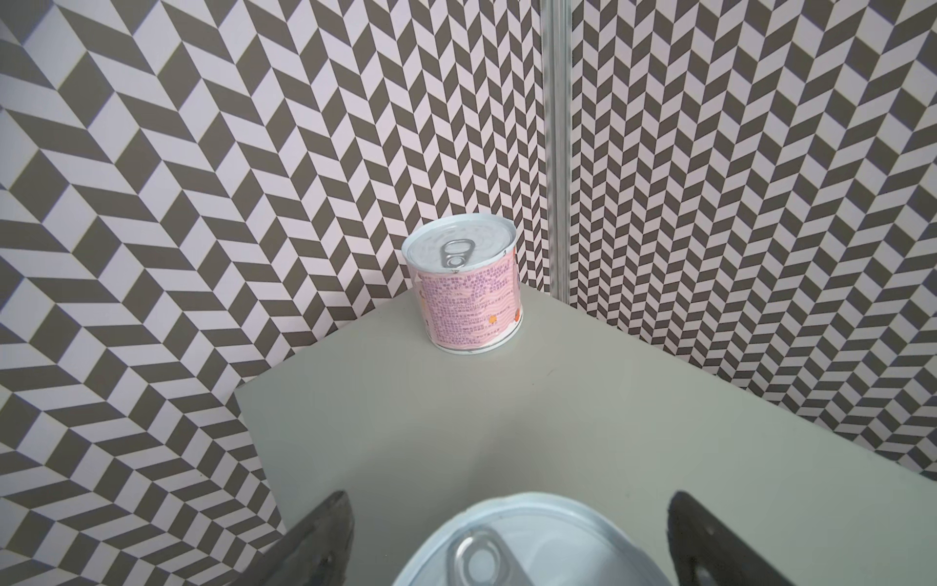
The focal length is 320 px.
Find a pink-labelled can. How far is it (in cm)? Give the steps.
Pixel: (460, 251)
Endpoints: (457, 215), (467, 353)
Apparent size = sqrt((467 - 457)^2 + (353 - 215)^2) = 138 px
Physical size: about 9.4 cm
Distance = focal length * physical size / apparent size = 320 * 9.4 / 138 = 21.8 cm
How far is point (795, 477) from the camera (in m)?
0.146
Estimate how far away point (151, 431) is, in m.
0.287
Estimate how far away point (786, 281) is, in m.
0.467
